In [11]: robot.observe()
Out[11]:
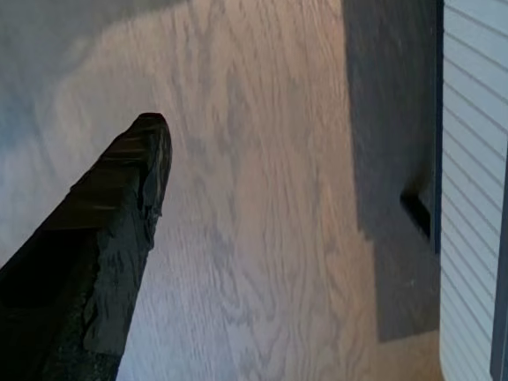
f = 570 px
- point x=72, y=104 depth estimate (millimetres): 544
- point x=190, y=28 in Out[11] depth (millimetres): 523
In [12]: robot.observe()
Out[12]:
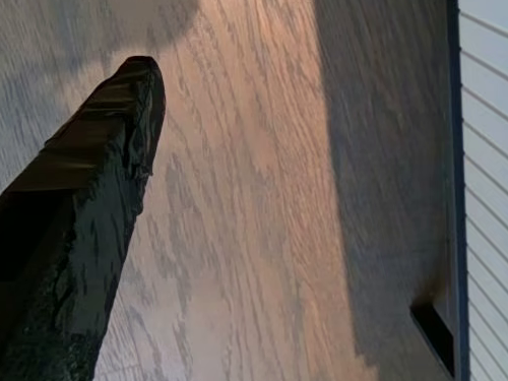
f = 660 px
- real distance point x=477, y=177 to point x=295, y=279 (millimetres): 214
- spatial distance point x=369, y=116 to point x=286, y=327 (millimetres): 190
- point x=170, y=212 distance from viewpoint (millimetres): 484
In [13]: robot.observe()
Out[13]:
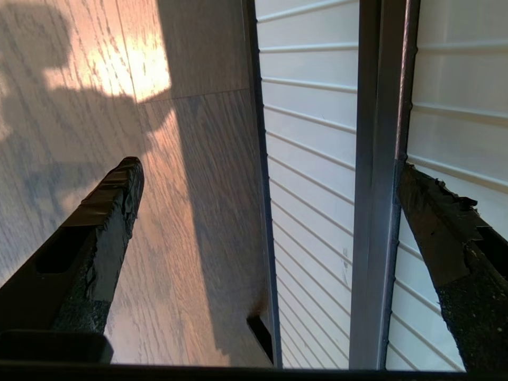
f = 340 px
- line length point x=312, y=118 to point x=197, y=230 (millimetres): 261
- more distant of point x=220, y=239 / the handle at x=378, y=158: point x=220, y=239
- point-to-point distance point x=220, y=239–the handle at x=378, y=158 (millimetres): 324
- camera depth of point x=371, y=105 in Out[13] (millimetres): 144
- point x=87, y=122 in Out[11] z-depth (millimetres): 554
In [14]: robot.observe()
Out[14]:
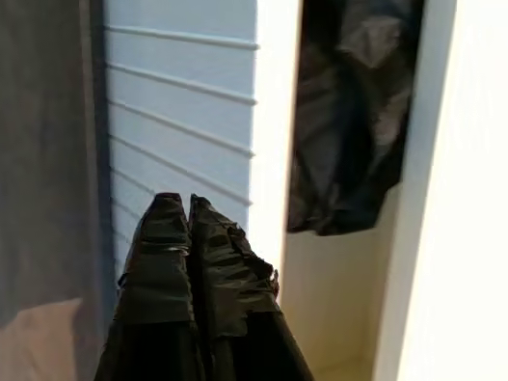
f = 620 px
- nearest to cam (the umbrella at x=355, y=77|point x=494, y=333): umbrella at x=355, y=77
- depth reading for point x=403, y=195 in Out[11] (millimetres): 643
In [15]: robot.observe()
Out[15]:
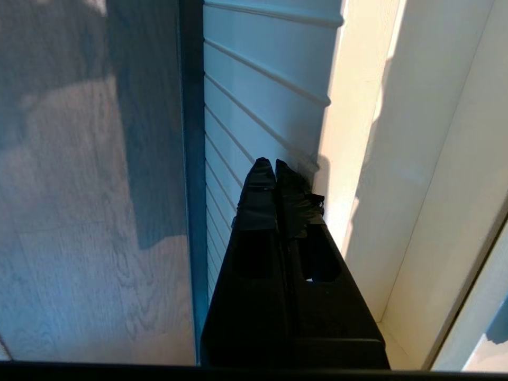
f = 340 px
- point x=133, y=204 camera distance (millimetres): 549
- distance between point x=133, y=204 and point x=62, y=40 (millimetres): 254
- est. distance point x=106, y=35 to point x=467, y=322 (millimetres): 475
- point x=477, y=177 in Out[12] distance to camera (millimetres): 351
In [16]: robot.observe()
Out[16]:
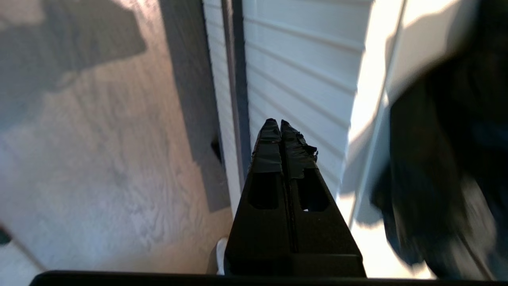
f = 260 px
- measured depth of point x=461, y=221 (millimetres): 124
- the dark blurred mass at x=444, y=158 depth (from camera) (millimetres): 129
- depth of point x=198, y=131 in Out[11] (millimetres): 573
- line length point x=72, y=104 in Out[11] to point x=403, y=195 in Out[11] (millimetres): 364
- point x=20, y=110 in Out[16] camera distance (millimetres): 421
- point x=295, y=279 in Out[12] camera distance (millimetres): 530
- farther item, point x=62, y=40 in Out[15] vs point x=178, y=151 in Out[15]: point x=178, y=151 in Out[15]
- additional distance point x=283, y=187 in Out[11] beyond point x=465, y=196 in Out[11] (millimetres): 170
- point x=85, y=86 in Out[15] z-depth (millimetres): 440
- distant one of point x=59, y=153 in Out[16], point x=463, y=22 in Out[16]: point x=59, y=153 in Out[16]
